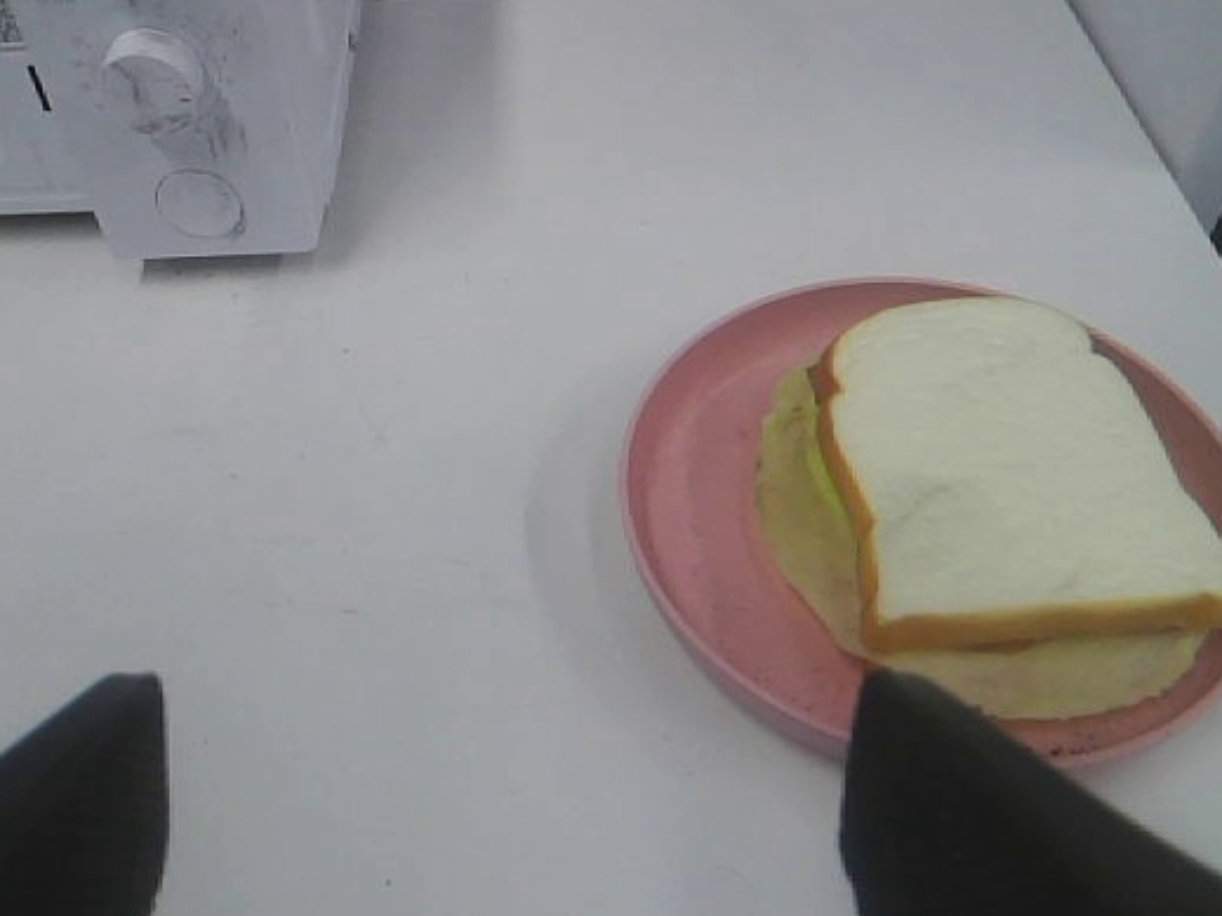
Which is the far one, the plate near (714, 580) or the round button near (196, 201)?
The round button.

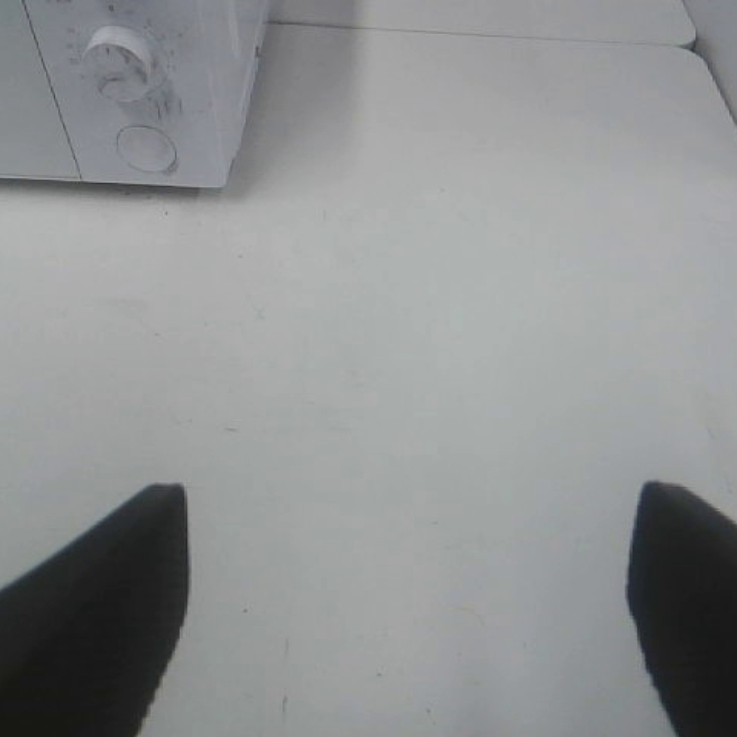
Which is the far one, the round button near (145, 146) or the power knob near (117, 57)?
The round button.

